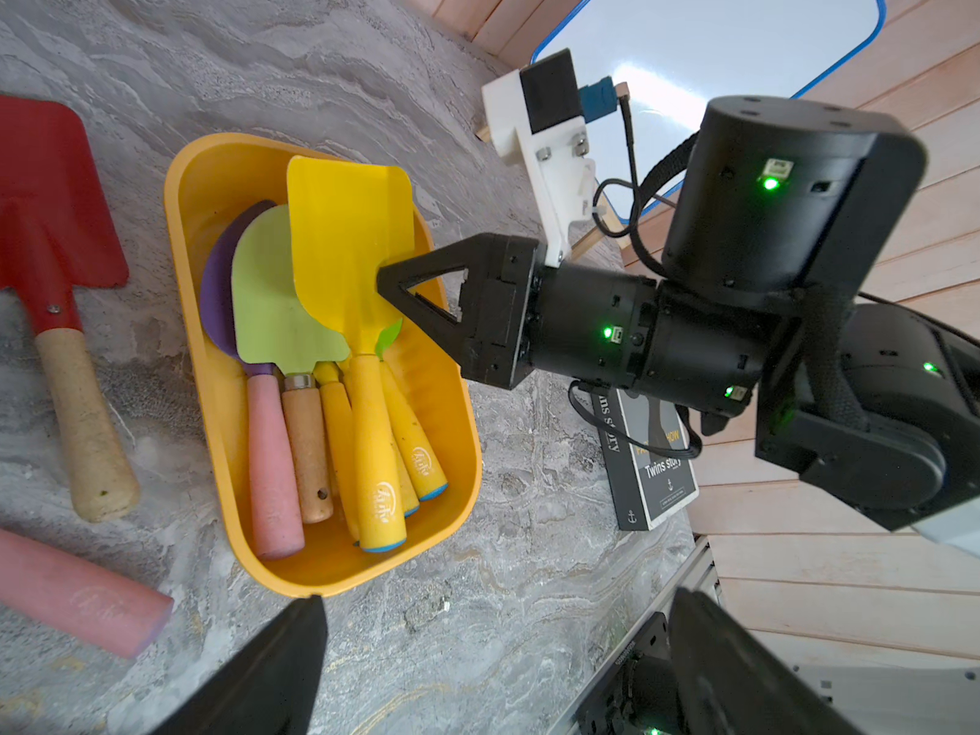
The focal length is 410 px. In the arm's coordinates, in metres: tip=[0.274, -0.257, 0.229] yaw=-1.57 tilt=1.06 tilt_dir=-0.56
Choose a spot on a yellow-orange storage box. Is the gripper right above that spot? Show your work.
Yellow-orange storage box: pixel (327, 567)
Going straight down, the gripper lands at: (279, 575)
Error right in the picture ≈ 0.030 m
Error up in the picture ≈ 0.002 m
Picture right, in the arm's axes = (cos(yaw), sin(yaw)) = (cos(-1.57), sin(-1.57)) = (0.001, -1.000)
Picture up, in the arm's axes = (-sin(yaw), cos(yaw)) = (1.000, 0.001)
Move = error right · picture right + error up · picture up = 0.030 · (0.001, -1.000) + 0.002 · (1.000, 0.001) = (0.002, -0.030) m
Goal = tip + move = (0.274, -0.257) + (0.002, -0.030) = (0.276, -0.287) m
Length of the move = √(0.002² + (-0.030)²) = 0.030 m
Lined up (within 0.02 m)? 0.030 ≥ 0.02, so no
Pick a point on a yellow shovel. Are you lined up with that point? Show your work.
Yellow shovel: pixel (347, 242)
Going straight down, the gripper lands at: (279, 575)
Error right in the picture ≈ -0.004 m
Error up in the picture ≈ 0.157 m
Picture right, in the arm's axes = (cos(yaw), sin(yaw)) = (cos(-1.57), sin(-1.57)) = (0.001, -1.000)
Picture up, in the arm's axes = (-sin(yaw), cos(yaw)) = (1.000, 0.001)
Move = error right · picture right + error up · picture up = -0.004 · (0.001, -1.000) + 0.157 · (1.000, 0.001) = (0.157, 0.004) m
Goal = tip + move = (0.274, -0.257) + (0.157, 0.004) = (0.431, -0.253) m
Length of the move = √(0.157² + 0.004²) = 0.157 m
Lined up (within 0.02 m)? 0.157 ≥ 0.02, so no
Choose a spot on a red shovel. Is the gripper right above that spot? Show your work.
Red shovel: pixel (18, 197)
Going straight down, the gripper lands at: (279, 575)
Error right in the picture ≈ -0.134 m
Error up in the picture ≈ 0.163 m
Picture right, in the arm's axes = (cos(yaw), sin(yaw)) = (cos(-1.57), sin(-1.57)) = (0.001, -1.000)
Picture up, in the arm's axes = (-sin(yaw), cos(yaw)) = (1.000, 0.001)
Move = error right · picture right + error up · picture up = -0.134 · (0.001, -1.000) + 0.163 · (1.000, 0.001) = (0.163, 0.134) m
Goal = tip + move = (0.274, -0.257) + (0.163, 0.134) = (0.437, -0.123) m
Length of the move = √(0.163² + 0.134²) = 0.211 m
Lined up (within 0.02 m)? 0.211 ≥ 0.02, so no
